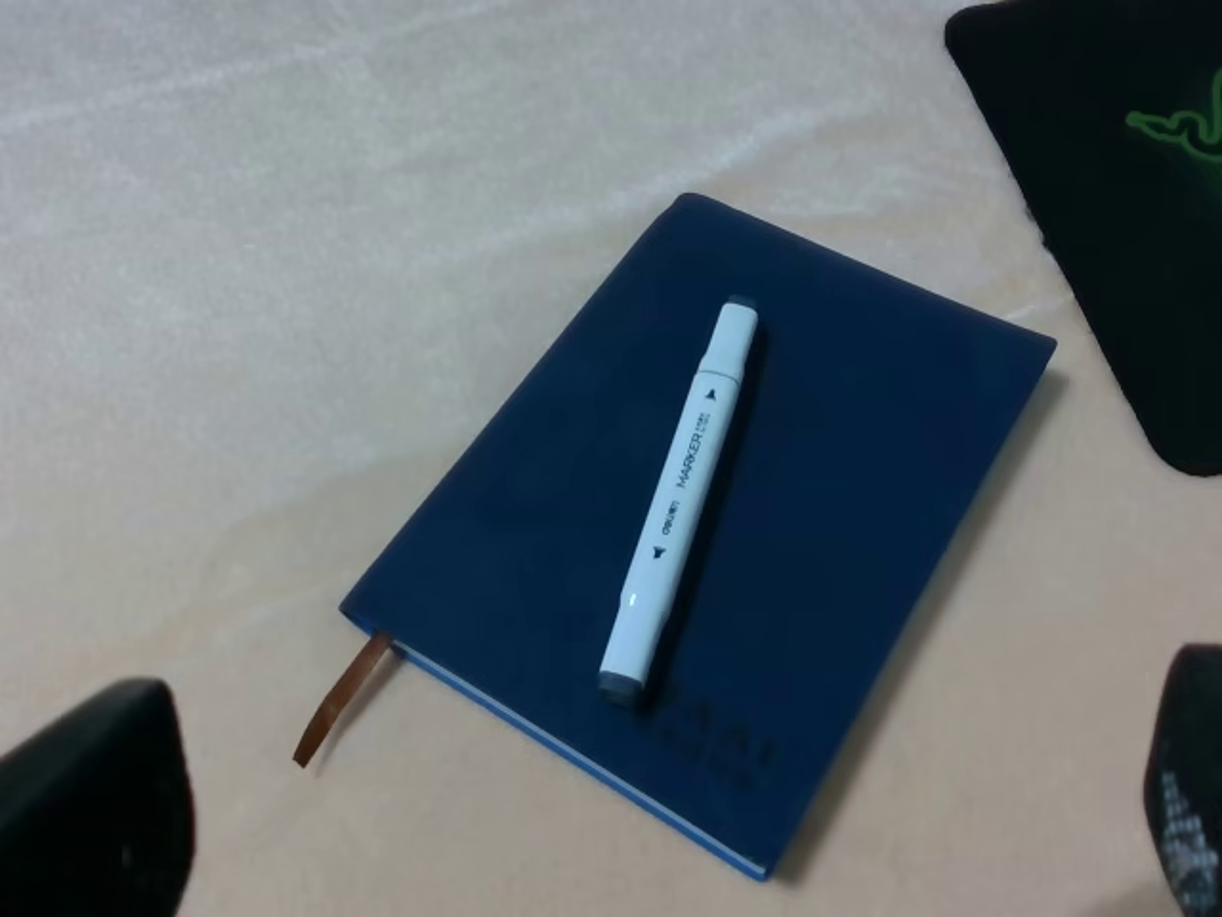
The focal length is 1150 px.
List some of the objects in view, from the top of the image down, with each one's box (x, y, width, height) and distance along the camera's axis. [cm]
1. black mouse pad: [945, 0, 277, 476], 47.0 cm
2. dark blue notebook: [342, 195, 712, 684], 39.4 cm
3. white marker pen: [598, 302, 160, 403], 34.6 cm

